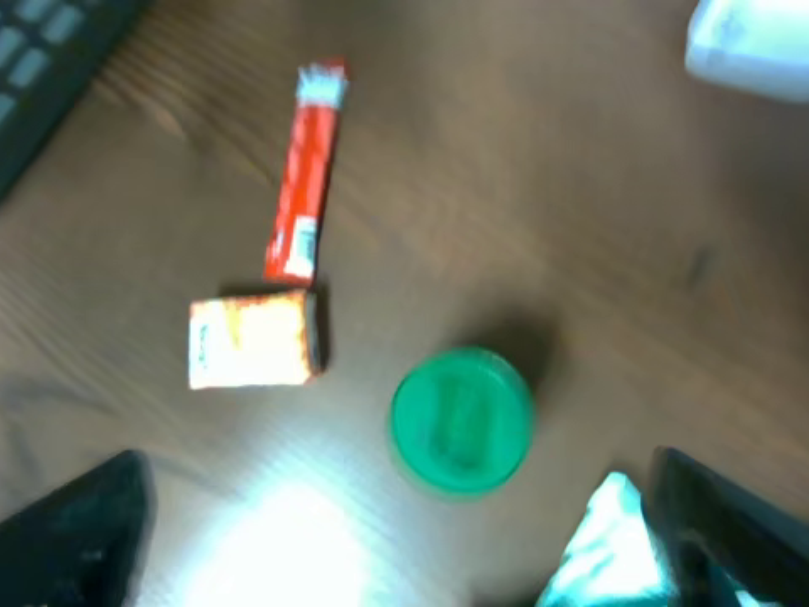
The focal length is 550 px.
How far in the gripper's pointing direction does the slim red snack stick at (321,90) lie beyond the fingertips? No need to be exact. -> 32 centimeters
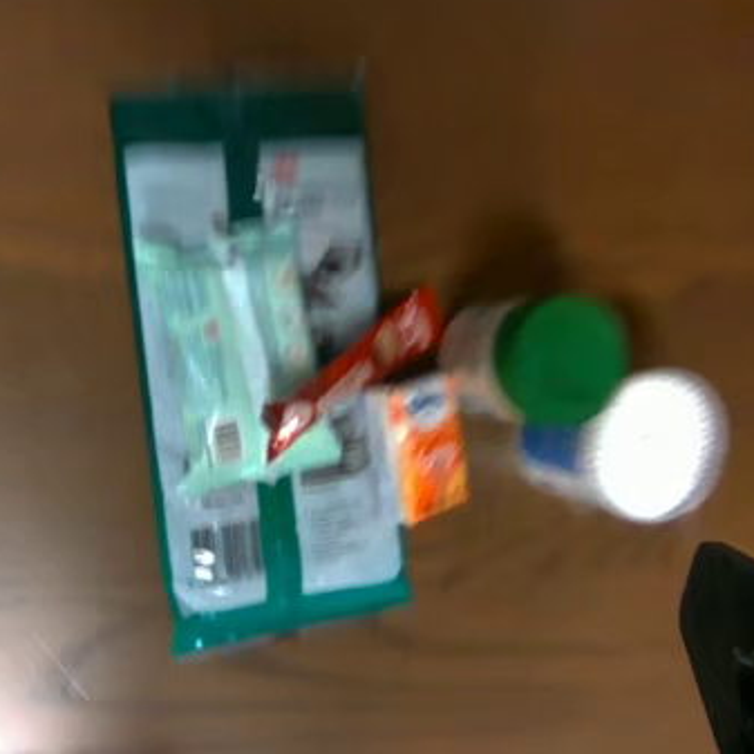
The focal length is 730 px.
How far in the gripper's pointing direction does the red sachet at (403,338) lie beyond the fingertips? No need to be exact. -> 30 centimeters
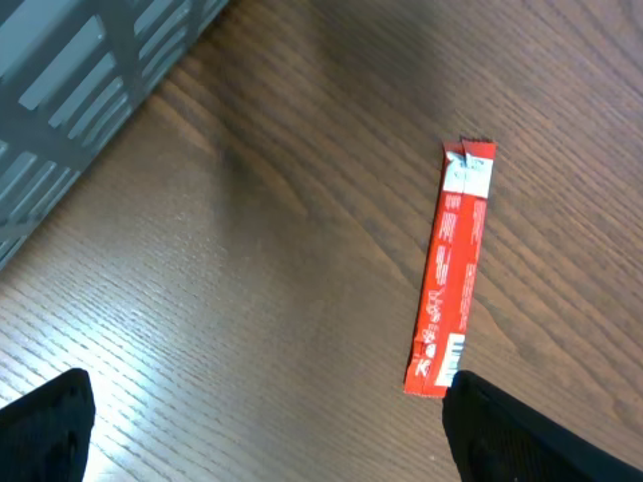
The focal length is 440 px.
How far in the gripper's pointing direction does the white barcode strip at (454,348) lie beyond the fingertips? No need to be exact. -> 13 centimeters
